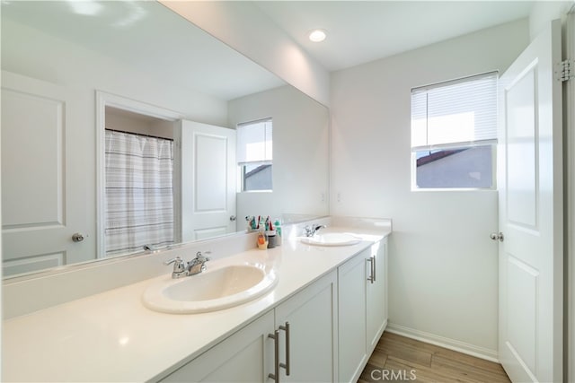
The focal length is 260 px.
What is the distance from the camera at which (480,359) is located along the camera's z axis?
1.93 m

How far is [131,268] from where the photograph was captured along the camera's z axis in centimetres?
108

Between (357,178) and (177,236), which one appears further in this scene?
(357,178)

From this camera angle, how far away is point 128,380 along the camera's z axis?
57cm

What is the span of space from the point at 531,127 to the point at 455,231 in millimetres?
885

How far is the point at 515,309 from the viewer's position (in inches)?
64.3

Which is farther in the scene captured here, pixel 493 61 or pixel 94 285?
pixel 493 61

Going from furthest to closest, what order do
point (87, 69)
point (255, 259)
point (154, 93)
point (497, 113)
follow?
point (497, 113) → point (255, 259) → point (154, 93) → point (87, 69)

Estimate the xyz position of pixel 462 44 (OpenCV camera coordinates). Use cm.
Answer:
(133, -112, 200)

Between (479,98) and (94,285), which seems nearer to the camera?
(94,285)

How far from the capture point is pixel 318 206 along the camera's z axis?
2.50m

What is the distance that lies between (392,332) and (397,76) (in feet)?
7.20

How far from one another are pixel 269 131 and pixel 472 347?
7.31 ft

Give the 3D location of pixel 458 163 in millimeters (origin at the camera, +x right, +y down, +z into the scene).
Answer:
(1345, -219, 2072)

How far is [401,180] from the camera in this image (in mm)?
2238

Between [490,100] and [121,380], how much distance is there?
2.54m

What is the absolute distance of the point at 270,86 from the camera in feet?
6.20

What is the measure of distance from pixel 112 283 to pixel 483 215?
2.31 metres

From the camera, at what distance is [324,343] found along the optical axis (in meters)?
1.25

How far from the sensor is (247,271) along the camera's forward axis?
127 centimetres

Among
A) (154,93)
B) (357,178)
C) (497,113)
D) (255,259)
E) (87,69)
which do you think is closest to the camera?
(87,69)

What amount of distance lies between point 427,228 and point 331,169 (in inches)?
38.5

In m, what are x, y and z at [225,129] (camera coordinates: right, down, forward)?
(-0.38, -0.38, 1.62)
